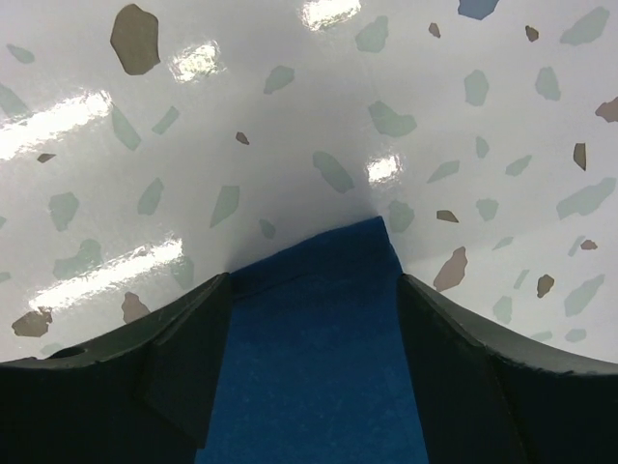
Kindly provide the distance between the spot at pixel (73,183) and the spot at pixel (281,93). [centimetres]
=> 7.7 cm
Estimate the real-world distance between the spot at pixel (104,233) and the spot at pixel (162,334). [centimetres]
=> 6.9 cm
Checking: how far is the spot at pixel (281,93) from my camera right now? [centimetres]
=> 12.5 cm
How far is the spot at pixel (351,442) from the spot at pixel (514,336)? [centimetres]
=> 14.4 cm
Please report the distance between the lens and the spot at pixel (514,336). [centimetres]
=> 8.6 cm
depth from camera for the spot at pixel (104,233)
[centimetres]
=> 13.7 cm
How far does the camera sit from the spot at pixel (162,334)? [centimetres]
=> 8.7 cm
